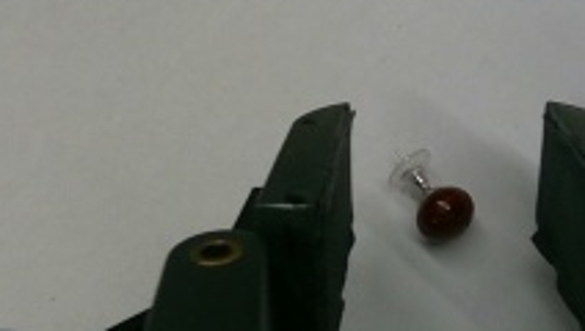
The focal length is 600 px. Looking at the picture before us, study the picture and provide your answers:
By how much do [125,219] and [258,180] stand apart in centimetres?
3.0

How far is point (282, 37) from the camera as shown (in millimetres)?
147

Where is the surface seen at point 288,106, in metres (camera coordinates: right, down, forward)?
(-0.001, -0.014, 0.138)

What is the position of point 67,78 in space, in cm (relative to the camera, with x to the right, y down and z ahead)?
(-5.6, -2.3, 16.3)

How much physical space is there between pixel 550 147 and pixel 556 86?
0.135 ft

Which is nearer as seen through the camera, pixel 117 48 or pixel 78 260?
pixel 78 260

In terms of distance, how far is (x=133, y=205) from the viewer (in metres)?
0.140

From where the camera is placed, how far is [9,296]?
0.462 feet

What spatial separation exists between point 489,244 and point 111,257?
7.9 centimetres

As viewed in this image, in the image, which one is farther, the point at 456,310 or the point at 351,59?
the point at 351,59

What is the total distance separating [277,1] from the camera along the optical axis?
0.152 metres

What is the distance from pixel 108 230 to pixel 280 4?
0.066 meters

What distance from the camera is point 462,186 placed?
0.118m

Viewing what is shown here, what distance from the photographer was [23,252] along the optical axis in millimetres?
144

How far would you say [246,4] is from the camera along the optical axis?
6.11 inches

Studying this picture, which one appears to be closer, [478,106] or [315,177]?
[315,177]

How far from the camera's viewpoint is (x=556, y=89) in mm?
119

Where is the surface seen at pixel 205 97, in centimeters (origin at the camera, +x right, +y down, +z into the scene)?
(-2.0, -1.6, 14.7)

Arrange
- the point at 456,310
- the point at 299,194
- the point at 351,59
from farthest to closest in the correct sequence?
the point at 351,59 → the point at 456,310 → the point at 299,194

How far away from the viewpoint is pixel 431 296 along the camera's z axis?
111 millimetres

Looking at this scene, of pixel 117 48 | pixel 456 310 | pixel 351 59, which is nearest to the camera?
pixel 456 310

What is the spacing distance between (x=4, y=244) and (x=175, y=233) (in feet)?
0.134
